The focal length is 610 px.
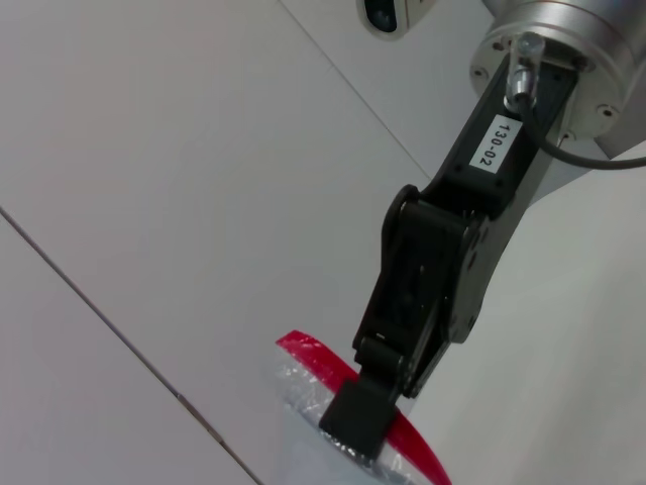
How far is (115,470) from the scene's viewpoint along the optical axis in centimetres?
37.0

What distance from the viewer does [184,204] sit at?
1.482 ft

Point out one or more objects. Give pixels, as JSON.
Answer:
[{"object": "zipper", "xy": [304, 352]}]

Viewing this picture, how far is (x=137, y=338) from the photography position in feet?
1.324

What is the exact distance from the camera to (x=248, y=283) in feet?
1.490

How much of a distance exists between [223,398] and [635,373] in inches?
9.93

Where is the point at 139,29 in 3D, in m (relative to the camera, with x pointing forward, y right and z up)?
(0.480, -0.137, 0.167)

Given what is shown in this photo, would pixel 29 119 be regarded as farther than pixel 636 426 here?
Yes

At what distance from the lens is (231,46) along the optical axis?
51.2cm

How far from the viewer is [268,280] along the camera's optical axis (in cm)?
46.2

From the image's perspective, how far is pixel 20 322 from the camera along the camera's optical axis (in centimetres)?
37.2

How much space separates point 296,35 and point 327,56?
0.032 meters

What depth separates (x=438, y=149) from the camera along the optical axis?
55.9 cm

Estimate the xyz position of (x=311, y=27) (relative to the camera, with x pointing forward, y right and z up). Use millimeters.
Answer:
(540, -4, 190)

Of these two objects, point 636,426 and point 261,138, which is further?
point 261,138

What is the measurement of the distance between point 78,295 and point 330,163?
22.9 cm

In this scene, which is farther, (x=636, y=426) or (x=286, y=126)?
(x=286, y=126)

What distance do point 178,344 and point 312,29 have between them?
0.298m
